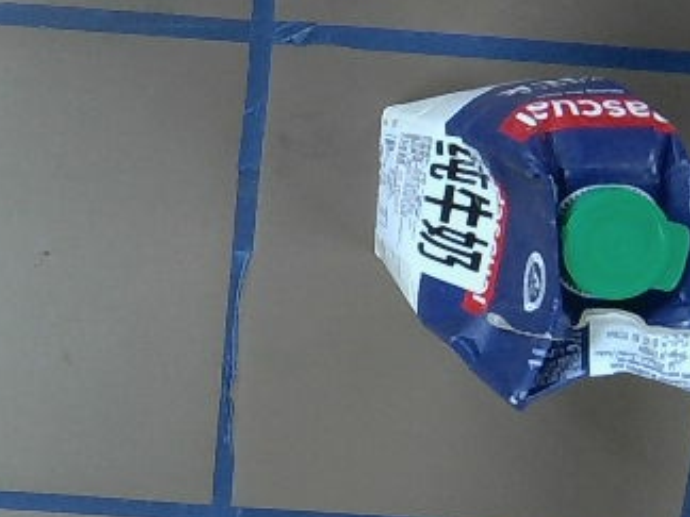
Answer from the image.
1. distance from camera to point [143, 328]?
470 mm.
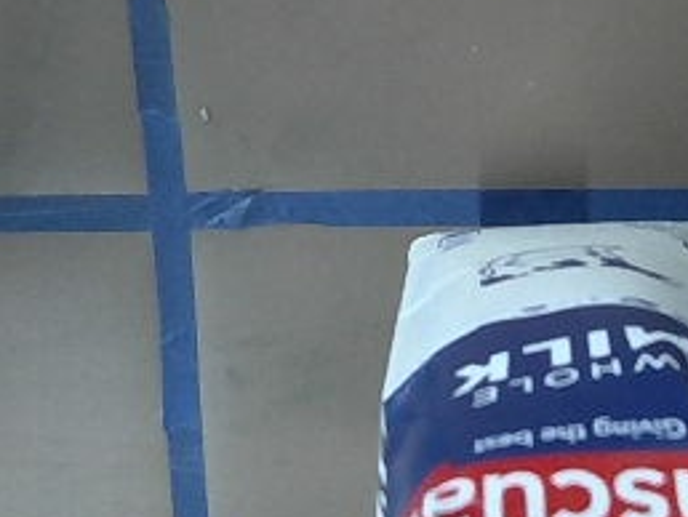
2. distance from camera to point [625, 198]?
324 mm.
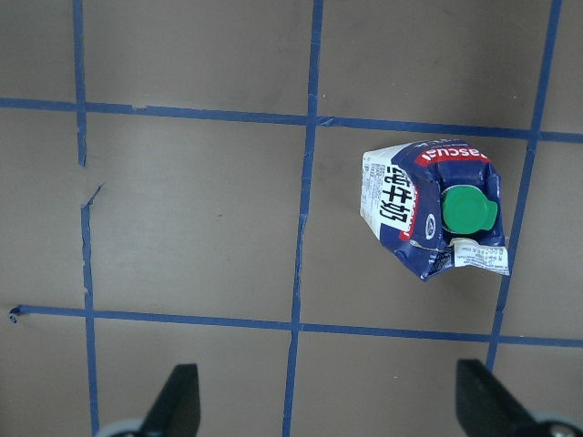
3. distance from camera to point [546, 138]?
449 mm.
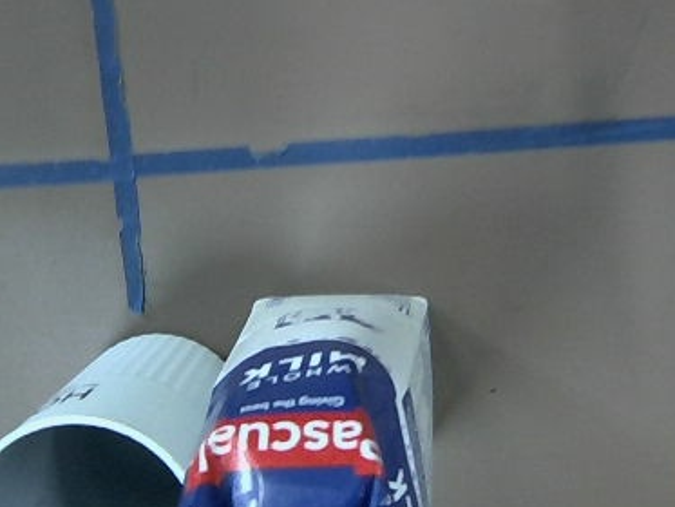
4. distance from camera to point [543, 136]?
339 mm.
